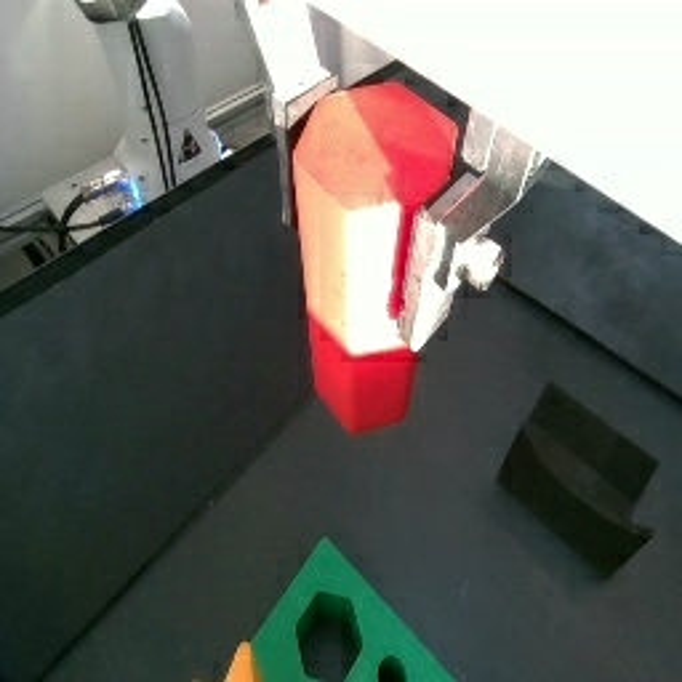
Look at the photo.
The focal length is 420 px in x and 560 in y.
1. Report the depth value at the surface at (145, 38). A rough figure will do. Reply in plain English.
Looking through the camera, the surface at (145, 38) is about 0.48 m away.
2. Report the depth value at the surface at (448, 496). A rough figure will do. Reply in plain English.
Looking through the camera, the surface at (448, 496) is about 0.44 m away.
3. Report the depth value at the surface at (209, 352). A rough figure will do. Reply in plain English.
Looking through the camera, the surface at (209, 352) is about 0.44 m away.
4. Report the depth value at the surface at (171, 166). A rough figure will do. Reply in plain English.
Looking through the camera, the surface at (171, 166) is about 0.57 m away.
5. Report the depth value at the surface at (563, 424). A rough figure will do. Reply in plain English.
Looking through the camera, the surface at (563, 424) is about 0.47 m away.
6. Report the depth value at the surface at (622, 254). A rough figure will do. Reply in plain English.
Looking through the camera, the surface at (622, 254) is about 0.54 m away.
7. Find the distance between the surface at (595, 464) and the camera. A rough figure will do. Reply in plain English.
In this image, the depth of the surface at (595, 464) is roughly 0.45 m.
